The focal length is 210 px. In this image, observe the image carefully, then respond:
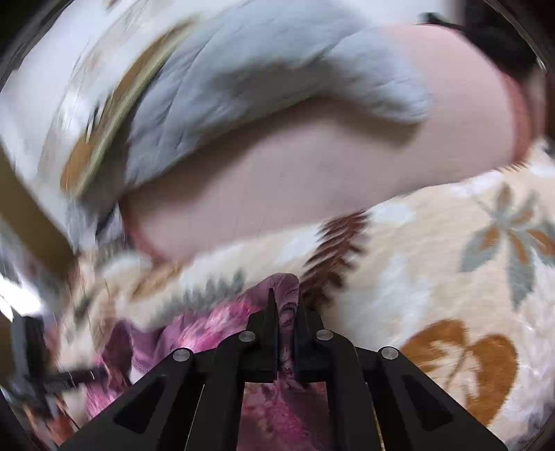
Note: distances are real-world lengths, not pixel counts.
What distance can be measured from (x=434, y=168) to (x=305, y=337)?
23.9 centimetres

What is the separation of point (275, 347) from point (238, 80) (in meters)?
0.179

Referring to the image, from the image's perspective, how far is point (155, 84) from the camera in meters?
0.127

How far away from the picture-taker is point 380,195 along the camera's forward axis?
0.739 ft

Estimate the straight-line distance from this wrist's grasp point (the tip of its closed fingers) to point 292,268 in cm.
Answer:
8.2

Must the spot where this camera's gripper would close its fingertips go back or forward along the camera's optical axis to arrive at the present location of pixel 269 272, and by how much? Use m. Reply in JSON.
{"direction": "forward", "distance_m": 0.088}

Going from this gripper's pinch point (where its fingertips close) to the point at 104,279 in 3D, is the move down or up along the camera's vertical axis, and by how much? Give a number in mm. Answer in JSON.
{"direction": "down", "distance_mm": 55}

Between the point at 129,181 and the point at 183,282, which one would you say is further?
the point at 183,282

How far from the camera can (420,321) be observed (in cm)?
12.2

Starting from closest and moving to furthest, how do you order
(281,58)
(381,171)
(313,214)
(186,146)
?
(281,58) → (186,146) → (381,171) → (313,214)

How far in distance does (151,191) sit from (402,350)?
1.094ft

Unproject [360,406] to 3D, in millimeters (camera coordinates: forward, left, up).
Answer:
(42, -23, -47)

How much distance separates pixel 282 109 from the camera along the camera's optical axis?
0.181 meters

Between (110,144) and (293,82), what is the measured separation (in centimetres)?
17.9

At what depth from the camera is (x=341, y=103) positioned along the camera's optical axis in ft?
0.558

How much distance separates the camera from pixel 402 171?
203 millimetres

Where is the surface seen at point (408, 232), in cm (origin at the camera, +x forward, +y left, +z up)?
(17.7, -12.4, 0.4)

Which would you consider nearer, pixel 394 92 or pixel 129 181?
pixel 394 92

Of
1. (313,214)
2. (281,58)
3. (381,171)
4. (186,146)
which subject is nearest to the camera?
(281,58)

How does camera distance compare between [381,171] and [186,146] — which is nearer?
[186,146]

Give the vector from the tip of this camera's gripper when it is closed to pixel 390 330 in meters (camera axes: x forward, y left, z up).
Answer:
(0.000, -0.080, -0.031)

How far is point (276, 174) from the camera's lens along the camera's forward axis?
226 mm

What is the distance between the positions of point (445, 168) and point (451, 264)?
130 millimetres

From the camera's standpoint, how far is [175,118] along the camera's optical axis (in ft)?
0.490

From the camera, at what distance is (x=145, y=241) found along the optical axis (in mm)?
321

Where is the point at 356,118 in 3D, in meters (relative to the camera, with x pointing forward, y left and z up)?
(0.178, -0.077, 0.117)

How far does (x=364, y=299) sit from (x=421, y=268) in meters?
0.057
